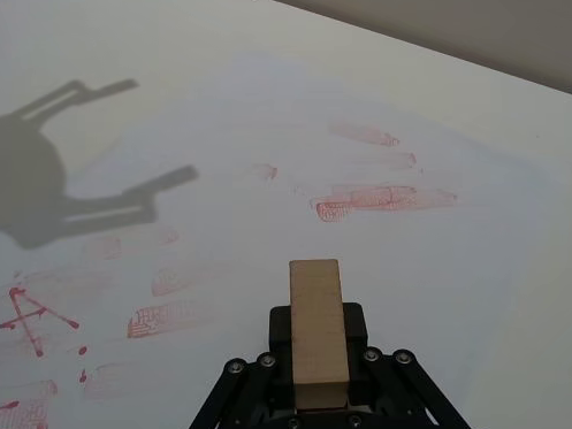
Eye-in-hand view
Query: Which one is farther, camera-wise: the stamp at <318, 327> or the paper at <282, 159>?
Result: When the stamp at <318, 327> and the paper at <282, 159> are compared by camera distance, the farther is the paper.
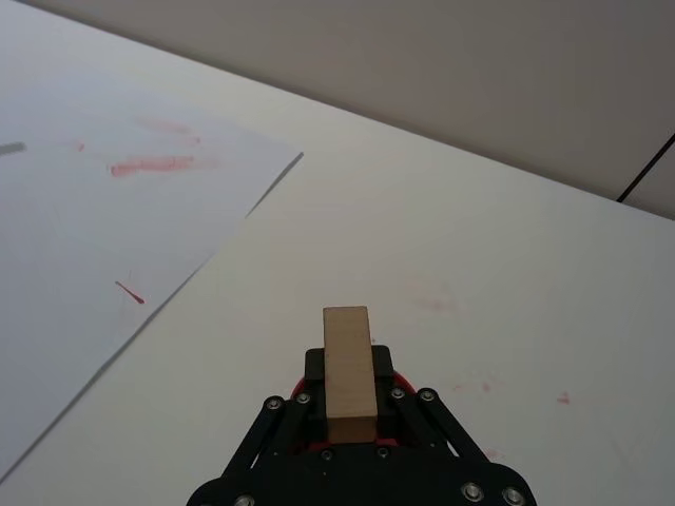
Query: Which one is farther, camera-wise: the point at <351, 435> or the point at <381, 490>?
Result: When the point at <351, 435> and the point at <381, 490> are compared by camera distance, the farther is the point at <351, 435>.
